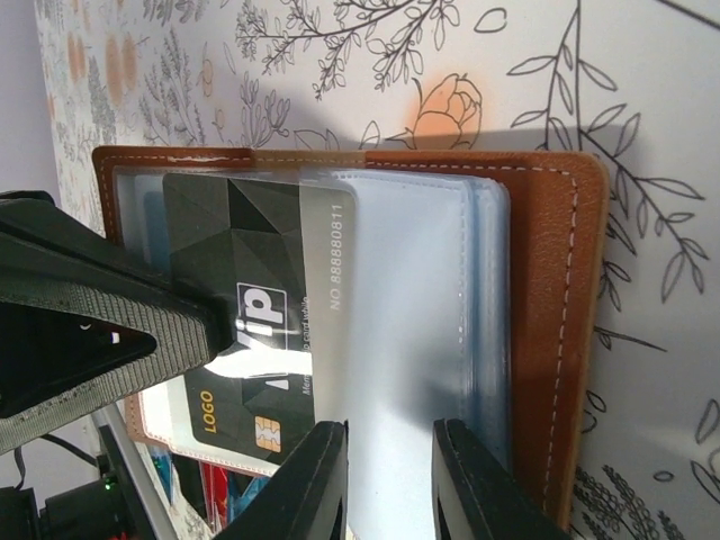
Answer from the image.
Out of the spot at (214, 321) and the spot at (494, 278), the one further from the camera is the spot at (214, 321).
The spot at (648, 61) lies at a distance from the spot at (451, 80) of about 3.7 centimeters.
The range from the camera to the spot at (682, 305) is 6.5 centimeters.
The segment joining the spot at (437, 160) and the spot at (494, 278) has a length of 2.7 centimeters.
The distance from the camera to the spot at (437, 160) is 9.4 centimeters.
